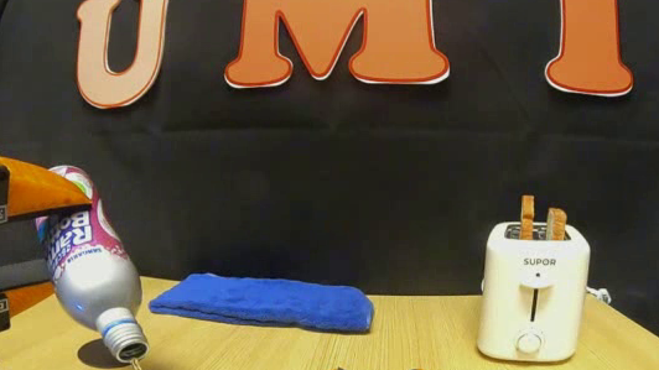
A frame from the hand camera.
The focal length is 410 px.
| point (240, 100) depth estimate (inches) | 27.7 |
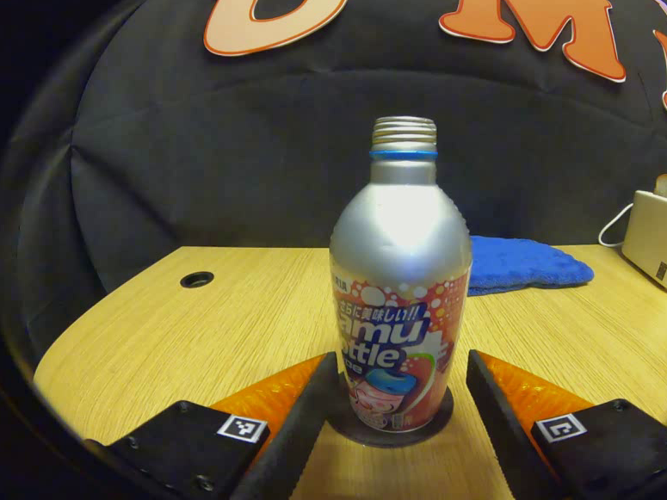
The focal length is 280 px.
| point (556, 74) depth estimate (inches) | 8.6 |
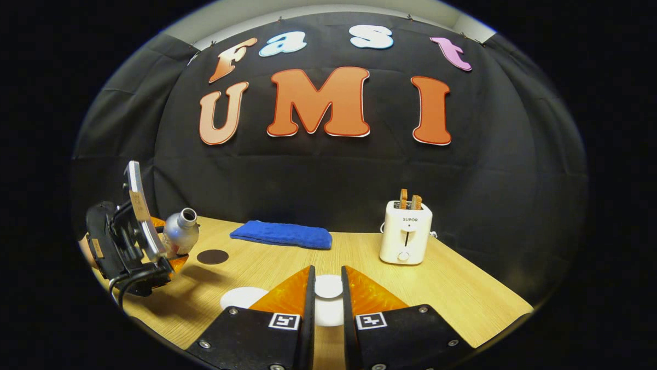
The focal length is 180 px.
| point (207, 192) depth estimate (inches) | 29.7 |
